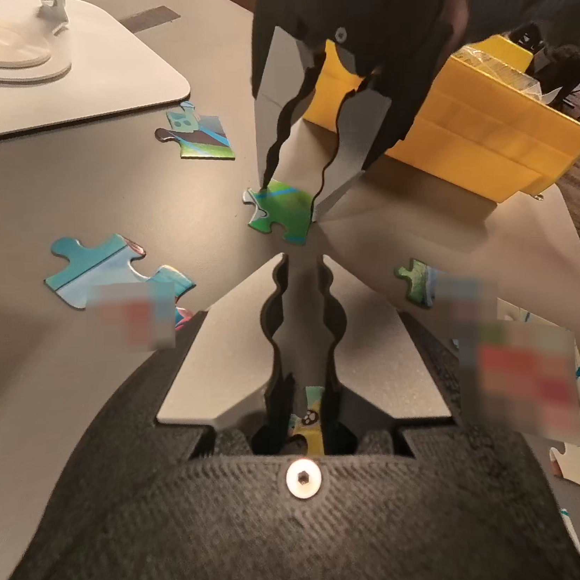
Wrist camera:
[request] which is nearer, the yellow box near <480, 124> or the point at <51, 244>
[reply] The point at <51, 244>
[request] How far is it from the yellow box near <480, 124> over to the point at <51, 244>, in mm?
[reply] 360 mm
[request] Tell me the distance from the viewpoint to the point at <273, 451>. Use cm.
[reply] 14.1 cm
